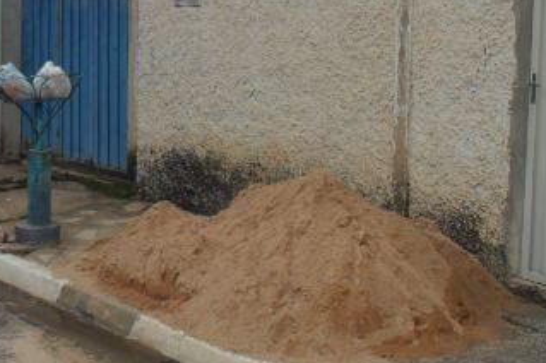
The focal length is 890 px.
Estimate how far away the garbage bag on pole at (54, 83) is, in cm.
630.5
